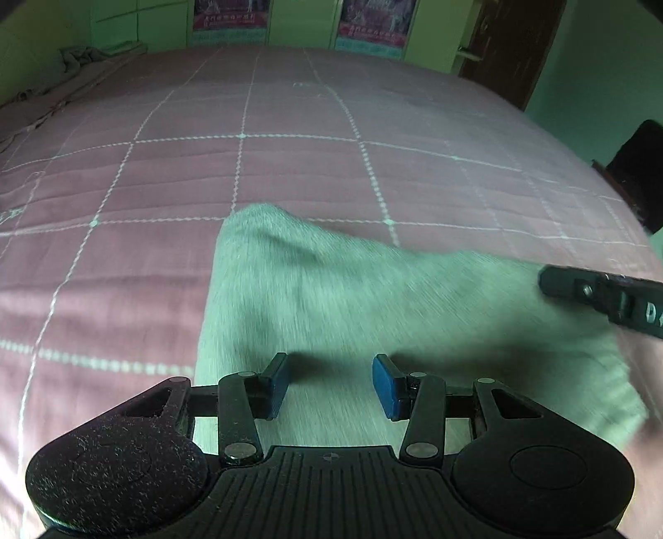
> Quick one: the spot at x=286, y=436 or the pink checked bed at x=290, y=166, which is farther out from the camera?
The pink checked bed at x=290, y=166
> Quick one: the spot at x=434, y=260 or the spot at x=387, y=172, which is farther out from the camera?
The spot at x=387, y=172
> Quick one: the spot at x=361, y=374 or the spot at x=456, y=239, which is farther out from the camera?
The spot at x=456, y=239
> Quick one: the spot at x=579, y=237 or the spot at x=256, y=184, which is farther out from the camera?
The spot at x=579, y=237
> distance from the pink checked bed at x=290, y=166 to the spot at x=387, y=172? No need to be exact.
10 cm
